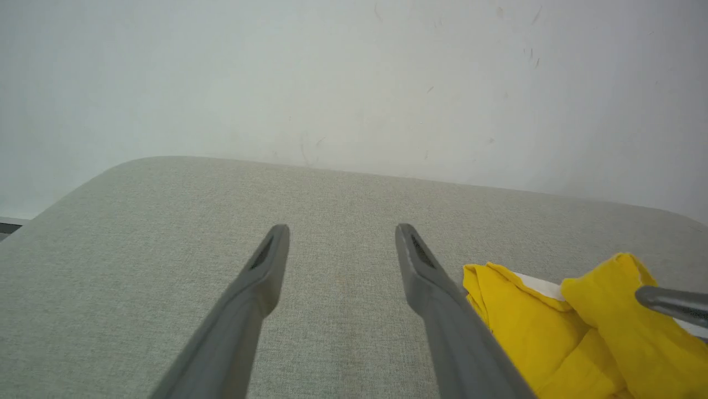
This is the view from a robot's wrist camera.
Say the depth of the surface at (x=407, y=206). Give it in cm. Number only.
35.8
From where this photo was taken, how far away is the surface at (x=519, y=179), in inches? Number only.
24.8
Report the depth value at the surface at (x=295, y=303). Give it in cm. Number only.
21.8
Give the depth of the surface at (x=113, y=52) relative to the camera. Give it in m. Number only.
0.492
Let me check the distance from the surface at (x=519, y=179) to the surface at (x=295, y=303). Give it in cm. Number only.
61.1
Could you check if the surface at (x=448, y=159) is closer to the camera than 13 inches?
No.
